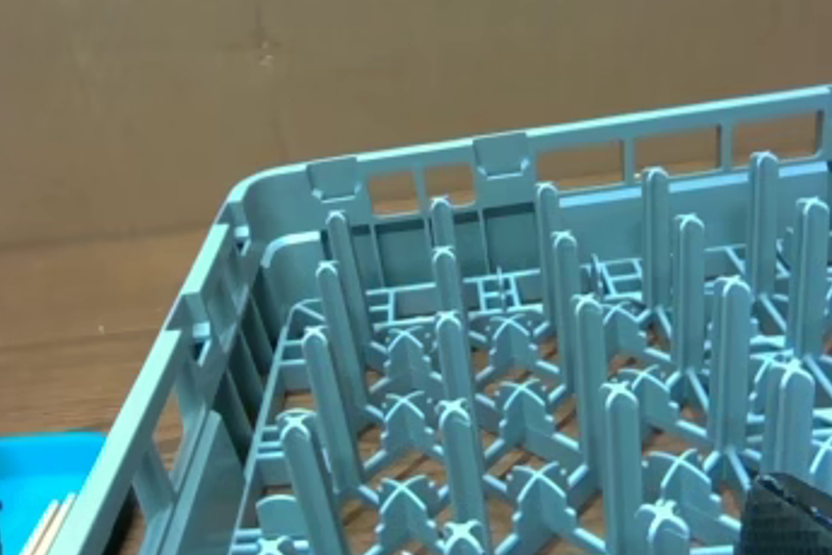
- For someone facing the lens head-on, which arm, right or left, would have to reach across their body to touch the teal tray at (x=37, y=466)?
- left
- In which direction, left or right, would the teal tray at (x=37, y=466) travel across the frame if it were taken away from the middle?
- left
